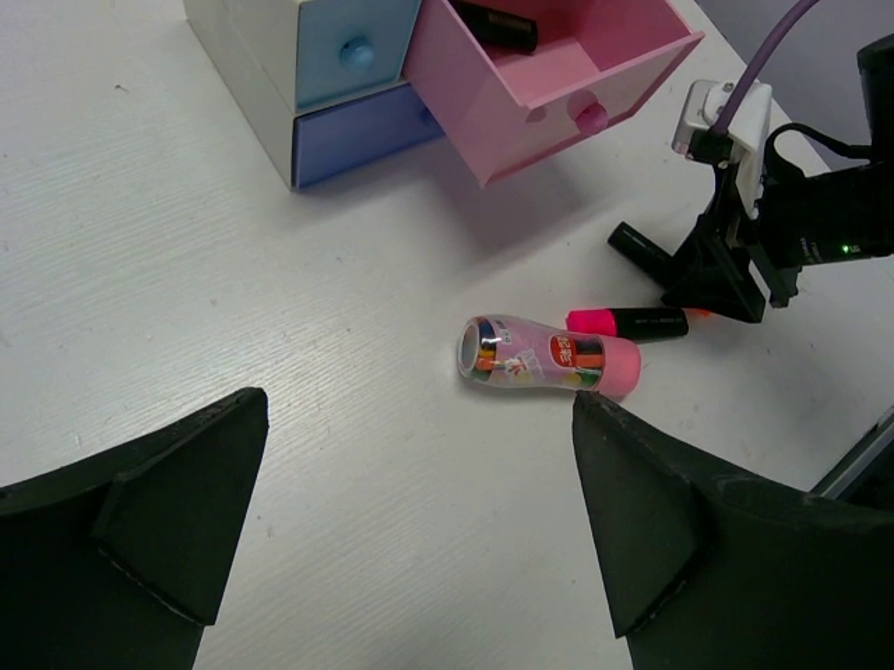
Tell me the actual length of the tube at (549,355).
~13.0 centimeters

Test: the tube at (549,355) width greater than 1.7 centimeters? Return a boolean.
true

